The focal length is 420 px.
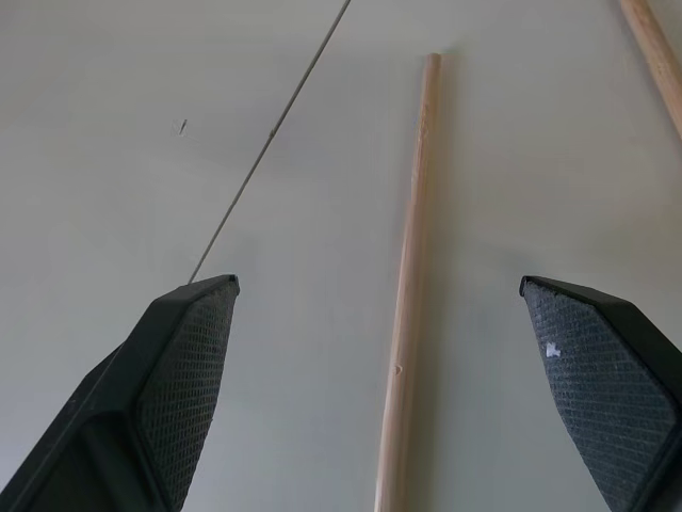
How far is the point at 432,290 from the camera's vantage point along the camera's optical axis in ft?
0.386

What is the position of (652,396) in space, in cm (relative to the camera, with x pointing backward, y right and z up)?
(-6.0, 4.5, -2.0)

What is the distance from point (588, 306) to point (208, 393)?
0.239 ft

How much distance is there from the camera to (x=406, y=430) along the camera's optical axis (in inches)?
4.38

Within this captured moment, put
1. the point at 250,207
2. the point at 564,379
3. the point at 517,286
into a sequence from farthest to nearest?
the point at 250,207 → the point at 517,286 → the point at 564,379

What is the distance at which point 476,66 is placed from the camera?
0.128 m

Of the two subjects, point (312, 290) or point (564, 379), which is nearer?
point (564, 379)

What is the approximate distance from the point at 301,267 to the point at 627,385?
0.089m

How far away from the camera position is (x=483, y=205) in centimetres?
11.9

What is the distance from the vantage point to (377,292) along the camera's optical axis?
0.402 ft

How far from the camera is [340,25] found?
14.7 centimetres

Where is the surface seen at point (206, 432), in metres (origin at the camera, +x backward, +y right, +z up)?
(-0.080, -0.025, -0.033)

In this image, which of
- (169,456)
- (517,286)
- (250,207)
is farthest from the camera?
(250,207)

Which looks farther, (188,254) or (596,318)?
(188,254)

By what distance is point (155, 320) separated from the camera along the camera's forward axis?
0.230ft

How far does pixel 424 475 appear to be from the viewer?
0.108 meters

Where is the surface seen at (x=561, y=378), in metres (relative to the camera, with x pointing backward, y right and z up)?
(-0.086, 0.046, -0.025)

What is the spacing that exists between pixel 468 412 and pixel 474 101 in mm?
89

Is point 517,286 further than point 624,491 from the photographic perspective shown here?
Yes

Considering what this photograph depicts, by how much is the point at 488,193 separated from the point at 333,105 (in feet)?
0.195

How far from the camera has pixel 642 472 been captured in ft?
0.205

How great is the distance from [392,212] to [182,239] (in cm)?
7.4

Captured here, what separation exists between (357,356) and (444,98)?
8.2 centimetres
